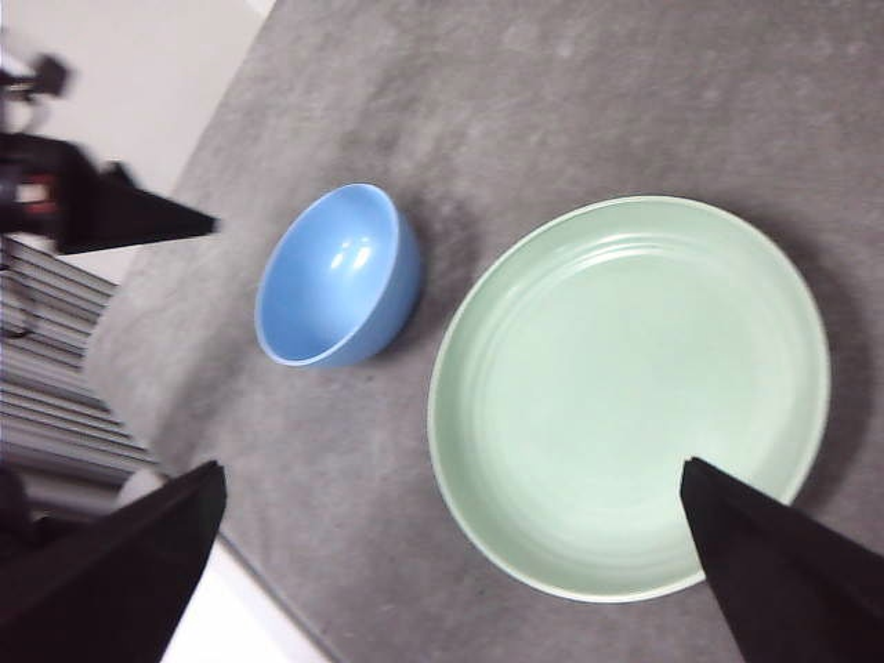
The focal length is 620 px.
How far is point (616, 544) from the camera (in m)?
0.288
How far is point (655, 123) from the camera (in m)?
0.369
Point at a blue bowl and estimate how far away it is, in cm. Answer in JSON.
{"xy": [339, 289], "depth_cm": 48.4}
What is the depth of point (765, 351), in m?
0.284
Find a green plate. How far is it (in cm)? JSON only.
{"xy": [645, 334], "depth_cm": 31.9}
